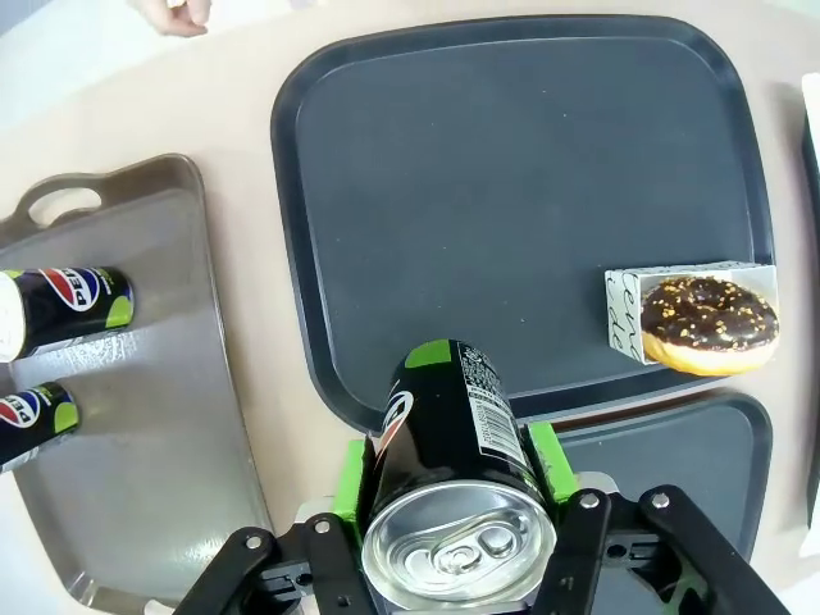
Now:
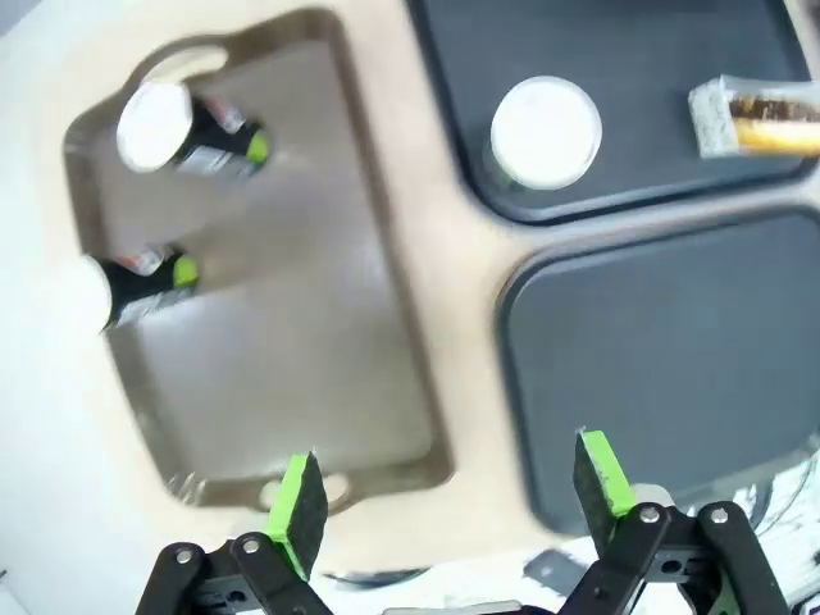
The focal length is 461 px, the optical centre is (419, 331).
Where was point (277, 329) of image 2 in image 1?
[150, 480]
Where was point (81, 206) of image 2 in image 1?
out of view
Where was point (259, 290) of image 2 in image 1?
[132, 442]
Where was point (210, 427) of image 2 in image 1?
[101, 545]
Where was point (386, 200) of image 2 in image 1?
[244, 379]
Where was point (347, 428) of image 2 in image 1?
hidden
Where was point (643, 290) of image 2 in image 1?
hidden
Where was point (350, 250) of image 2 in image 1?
[211, 423]
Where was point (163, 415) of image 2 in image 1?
[62, 525]
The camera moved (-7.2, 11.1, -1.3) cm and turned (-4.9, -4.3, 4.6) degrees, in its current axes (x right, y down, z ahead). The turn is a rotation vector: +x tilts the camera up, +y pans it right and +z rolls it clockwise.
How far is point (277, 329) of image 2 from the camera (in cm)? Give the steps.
In image 1: (150, 480)
Lens distortion: too large to triangulate
Estimated depth ≈ 36.1 cm
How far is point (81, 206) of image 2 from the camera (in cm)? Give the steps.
In image 1: out of view, so can't triangulate
Estimated depth ≈ 32.8 cm
